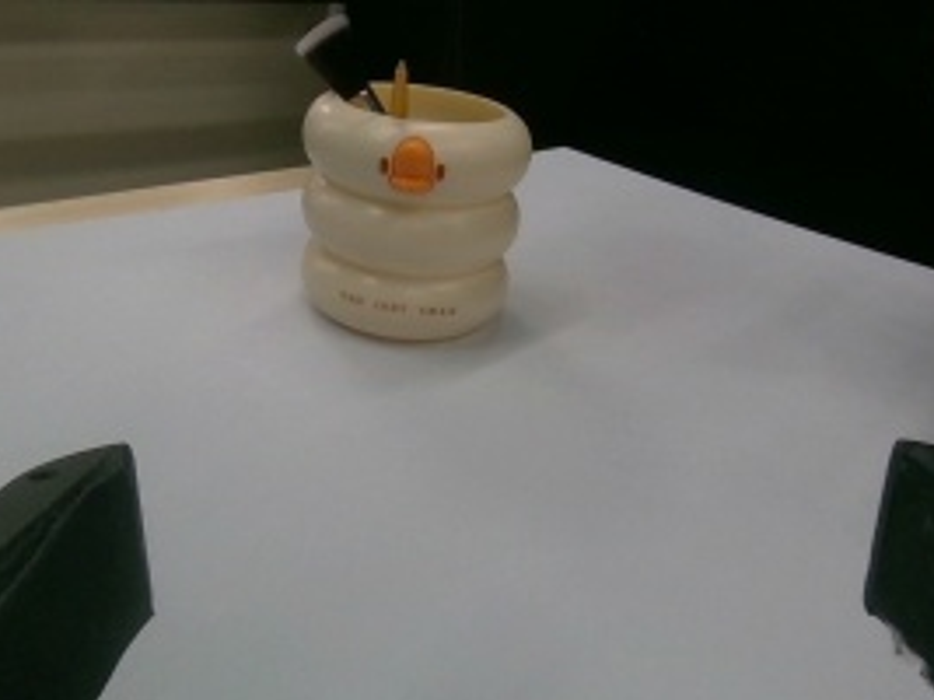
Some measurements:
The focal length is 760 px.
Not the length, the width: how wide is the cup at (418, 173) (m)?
That'd be about 0.099 m.

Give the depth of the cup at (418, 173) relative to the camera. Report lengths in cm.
Maybe 30.5 cm.

